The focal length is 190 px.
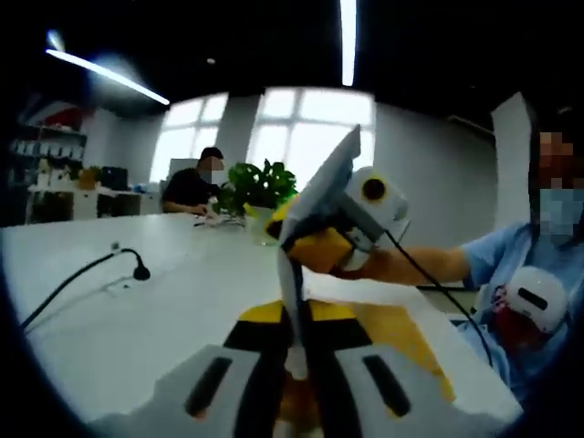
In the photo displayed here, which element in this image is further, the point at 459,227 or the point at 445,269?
the point at 459,227

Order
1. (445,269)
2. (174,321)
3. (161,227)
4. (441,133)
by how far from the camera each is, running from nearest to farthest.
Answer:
(174,321) < (445,269) < (161,227) < (441,133)

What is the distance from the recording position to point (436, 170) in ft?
6.884

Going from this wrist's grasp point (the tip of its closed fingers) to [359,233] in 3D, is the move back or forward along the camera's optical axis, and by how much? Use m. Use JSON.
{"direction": "forward", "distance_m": 0.065}

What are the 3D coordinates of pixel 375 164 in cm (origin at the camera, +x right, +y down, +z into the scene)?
(103.0, -69.5, 230.4)

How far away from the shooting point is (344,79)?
1915mm

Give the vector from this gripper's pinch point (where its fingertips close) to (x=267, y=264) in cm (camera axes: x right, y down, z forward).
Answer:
(-7.7, 7.5, 37.5)

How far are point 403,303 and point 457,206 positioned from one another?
271.1 cm

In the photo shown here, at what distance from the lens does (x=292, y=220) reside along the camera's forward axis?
9.6cm

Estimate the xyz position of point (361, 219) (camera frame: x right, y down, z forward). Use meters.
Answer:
(0.068, 0.002, 0.193)

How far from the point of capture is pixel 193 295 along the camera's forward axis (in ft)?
0.872

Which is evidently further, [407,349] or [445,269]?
[445,269]

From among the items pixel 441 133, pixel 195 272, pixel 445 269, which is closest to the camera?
pixel 445 269

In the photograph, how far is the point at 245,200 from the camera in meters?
0.862

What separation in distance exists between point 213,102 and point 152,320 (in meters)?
3.679

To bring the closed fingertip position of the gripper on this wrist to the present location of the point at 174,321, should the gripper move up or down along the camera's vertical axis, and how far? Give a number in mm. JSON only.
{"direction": "down", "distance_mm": 87}

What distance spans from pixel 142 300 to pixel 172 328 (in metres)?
0.082

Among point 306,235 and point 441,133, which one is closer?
point 306,235

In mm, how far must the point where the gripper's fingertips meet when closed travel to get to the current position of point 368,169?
145

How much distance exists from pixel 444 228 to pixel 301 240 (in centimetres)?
289.2

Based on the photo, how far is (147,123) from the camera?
10.415ft

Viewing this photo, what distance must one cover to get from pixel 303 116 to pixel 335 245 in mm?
2821

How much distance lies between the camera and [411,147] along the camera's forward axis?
2.175 m

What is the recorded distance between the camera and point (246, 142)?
2.650m

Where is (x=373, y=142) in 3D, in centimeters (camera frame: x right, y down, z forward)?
(103.0, -100.6, 229.3)

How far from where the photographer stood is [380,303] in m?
0.339

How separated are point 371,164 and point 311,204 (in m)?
2.518
